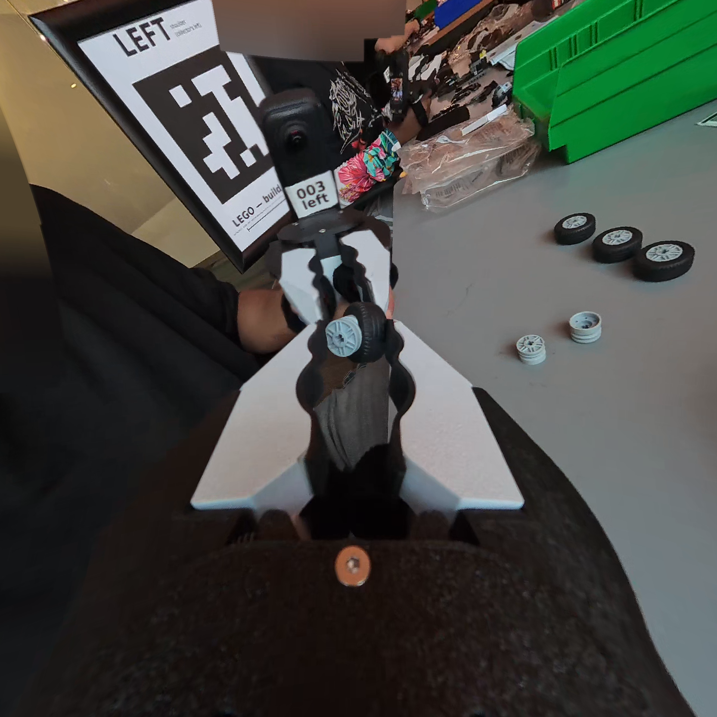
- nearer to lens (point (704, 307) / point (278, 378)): Point (278, 378)
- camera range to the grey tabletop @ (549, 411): 197 millimetres
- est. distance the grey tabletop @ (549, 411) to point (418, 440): 164 millimetres
